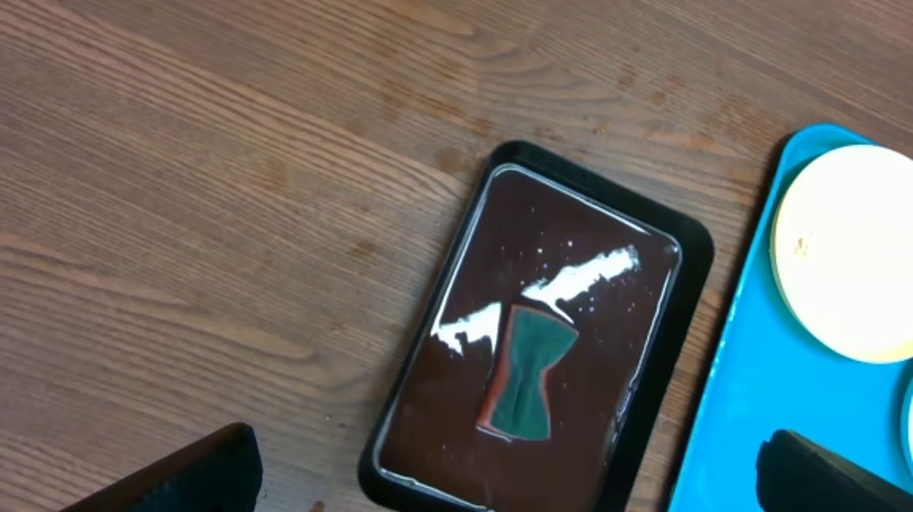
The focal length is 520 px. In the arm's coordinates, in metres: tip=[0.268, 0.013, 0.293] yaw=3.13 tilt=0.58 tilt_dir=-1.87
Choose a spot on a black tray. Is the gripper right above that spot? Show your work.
Black tray: pixel (401, 496)
Spot straight below the gripper: (434, 353)
Gap right in the image ≈ -0.021 m
Gap up in the image ≈ -0.102 m
Image right, in the arm's axes = (cos(yaw), sin(yaw)) = (cos(3.13), sin(3.13)) = (-1.000, 0.012)
Image up, in the arm's axes = (-sin(yaw), cos(yaw)) = (-0.012, -1.000)
Move = gap right × image right + gap up × image up = -0.021 × (-1.000, 0.012) + (-0.102) × (-0.012, -1.000) = (0.022, 0.102) m
Target = tip + move = (0.268, 0.013) + (0.022, 0.102) = (0.290, 0.115) m
Distance to move = √(0.022² + 0.102²) = 0.104 m
Lined up (within 0.02 m)? 0.104 ≥ 0.02, so no
